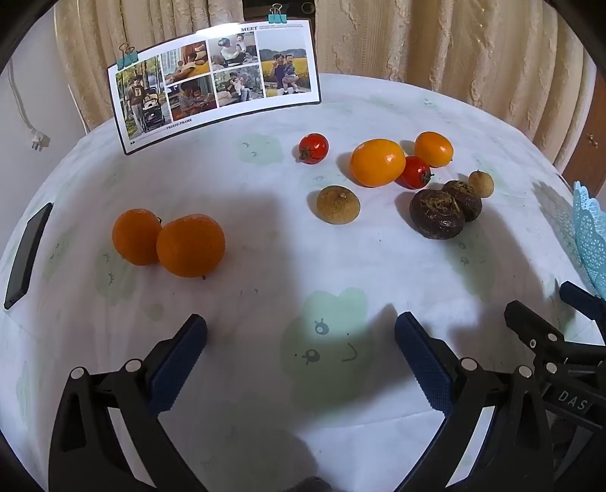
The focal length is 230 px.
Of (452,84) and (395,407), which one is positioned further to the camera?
(452,84)

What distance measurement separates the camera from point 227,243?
0.481 ft

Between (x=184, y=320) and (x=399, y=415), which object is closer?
(x=399, y=415)

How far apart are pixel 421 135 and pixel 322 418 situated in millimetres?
248

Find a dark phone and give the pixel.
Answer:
(28, 254)

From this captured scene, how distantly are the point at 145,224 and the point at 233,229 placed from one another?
6.1 cm

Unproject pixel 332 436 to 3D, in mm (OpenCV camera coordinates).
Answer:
(15, 86, 80)

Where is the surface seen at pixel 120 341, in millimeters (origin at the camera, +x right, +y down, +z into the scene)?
(-111, 57, 103)

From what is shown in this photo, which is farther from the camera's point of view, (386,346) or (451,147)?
(451,147)

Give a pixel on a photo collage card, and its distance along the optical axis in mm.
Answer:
[212, 83], 236 mm

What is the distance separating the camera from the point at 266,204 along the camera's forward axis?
0.548ft

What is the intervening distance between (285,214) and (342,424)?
0.436 ft

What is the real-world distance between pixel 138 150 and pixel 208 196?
19.3 centimetres

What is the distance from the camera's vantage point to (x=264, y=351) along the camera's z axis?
0.106 metres

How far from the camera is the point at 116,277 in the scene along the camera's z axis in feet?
0.428

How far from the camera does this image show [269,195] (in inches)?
6.82

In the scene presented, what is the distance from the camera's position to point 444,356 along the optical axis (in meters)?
0.068

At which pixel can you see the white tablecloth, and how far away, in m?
[265, 197], 0.171 m

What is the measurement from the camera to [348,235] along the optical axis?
149 mm

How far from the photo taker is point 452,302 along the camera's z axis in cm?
11.8
